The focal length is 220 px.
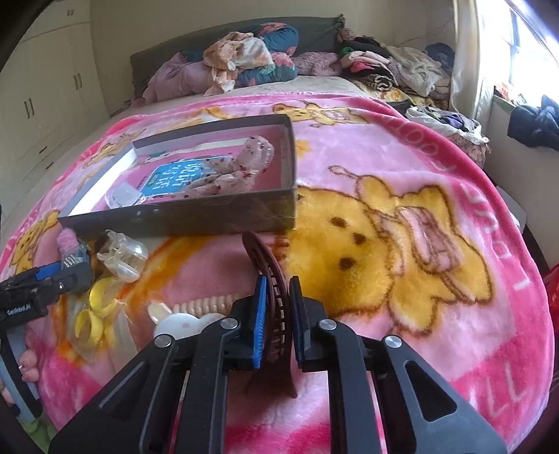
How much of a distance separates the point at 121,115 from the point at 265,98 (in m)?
1.48

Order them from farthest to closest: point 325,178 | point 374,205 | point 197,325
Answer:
point 325,178 → point 374,205 → point 197,325

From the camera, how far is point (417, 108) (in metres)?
1.02

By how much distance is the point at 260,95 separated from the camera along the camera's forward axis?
617 mm

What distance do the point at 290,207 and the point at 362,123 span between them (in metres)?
0.34

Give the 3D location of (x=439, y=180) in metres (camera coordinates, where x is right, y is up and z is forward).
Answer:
(0.199, 0.060, 0.205)

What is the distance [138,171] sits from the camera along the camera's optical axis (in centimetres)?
29.5

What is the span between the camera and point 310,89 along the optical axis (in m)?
0.78

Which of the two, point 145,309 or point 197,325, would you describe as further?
point 145,309

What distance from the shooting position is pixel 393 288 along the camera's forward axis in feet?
0.43

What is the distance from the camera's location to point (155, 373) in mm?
48

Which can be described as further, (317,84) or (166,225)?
(317,84)

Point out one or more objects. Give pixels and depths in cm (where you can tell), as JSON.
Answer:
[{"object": "dark shallow box", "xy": [181, 218], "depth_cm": 16.5}, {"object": "dotted fabric scrunchie", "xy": [237, 175], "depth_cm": 16.9}, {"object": "white cloud-shaped clip", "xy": [185, 323], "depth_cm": 10.2}, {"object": "clear bagged clip", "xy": [122, 257]}]

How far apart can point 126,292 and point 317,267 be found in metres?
0.16

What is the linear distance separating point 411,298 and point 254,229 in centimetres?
13.3

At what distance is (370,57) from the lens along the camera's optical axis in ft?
3.37

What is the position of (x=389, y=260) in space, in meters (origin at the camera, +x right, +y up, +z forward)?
(0.081, -0.022, 0.141)

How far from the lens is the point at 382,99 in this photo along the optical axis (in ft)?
3.71
